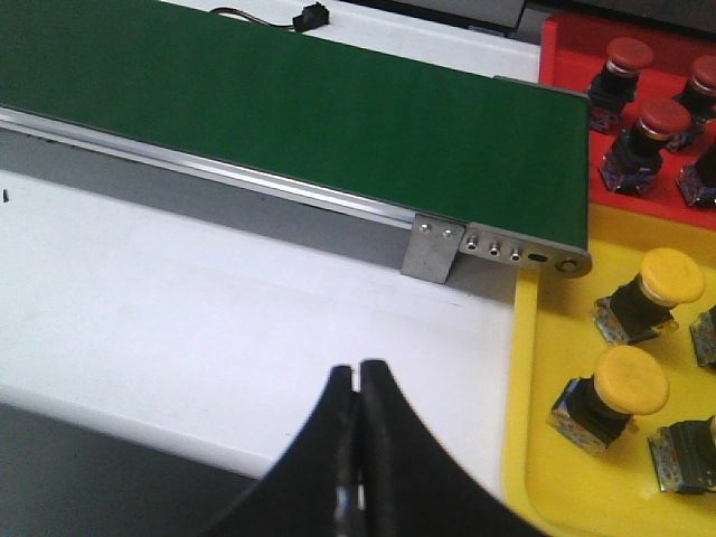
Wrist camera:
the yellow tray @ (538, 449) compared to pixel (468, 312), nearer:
the yellow tray @ (538, 449)
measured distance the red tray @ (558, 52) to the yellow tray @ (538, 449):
416 millimeters
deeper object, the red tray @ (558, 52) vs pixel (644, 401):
the red tray @ (558, 52)
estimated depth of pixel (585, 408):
316 millimeters
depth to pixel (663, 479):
327 millimeters
